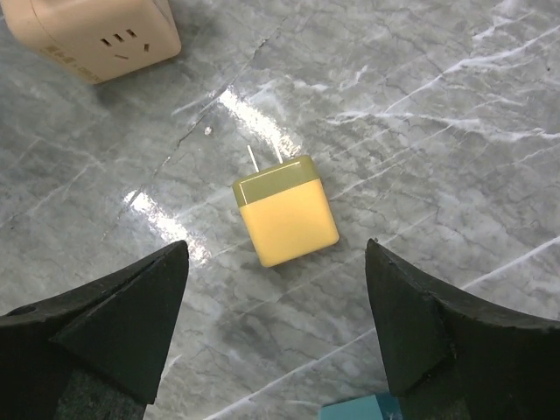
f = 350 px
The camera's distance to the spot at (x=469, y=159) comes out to 18.3 cm.
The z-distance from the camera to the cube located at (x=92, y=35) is 15.1 cm.
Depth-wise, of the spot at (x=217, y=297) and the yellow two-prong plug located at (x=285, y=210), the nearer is the yellow two-prong plug located at (x=285, y=210).
